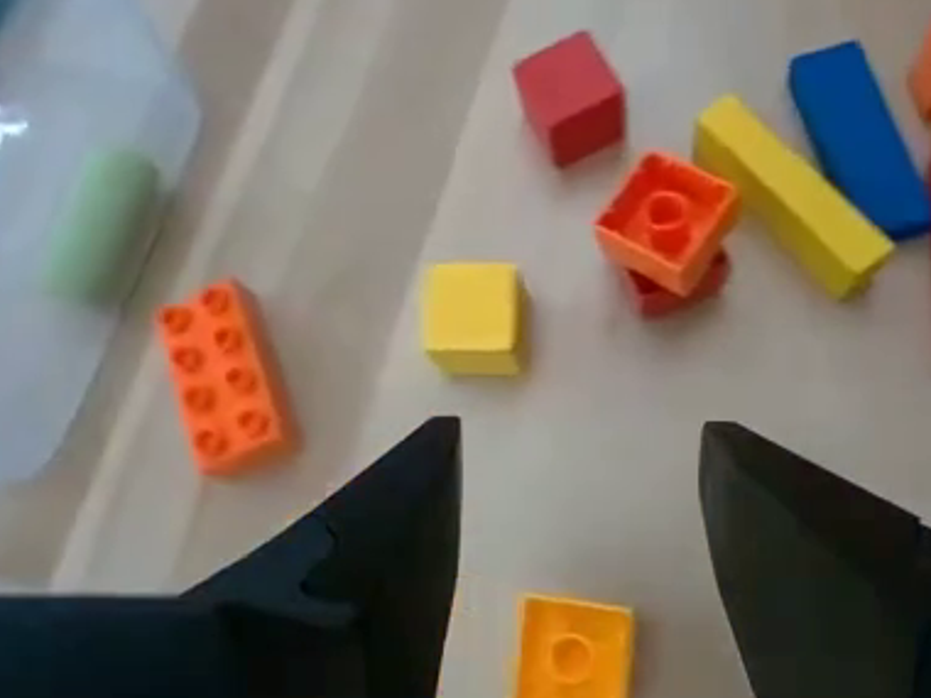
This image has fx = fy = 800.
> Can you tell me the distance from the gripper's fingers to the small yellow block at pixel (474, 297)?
about 15.0 centimeters
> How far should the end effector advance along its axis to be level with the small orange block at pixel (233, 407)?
about 14.7 centimeters
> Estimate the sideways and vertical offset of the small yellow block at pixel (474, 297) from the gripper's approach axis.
left: 1.6 centimeters / down: 2.5 centimeters
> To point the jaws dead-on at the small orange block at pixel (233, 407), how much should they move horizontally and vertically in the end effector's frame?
left: 9.8 centimeters / down: 6.5 centimeters
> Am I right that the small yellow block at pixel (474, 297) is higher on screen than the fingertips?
yes
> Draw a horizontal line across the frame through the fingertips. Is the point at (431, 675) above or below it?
below
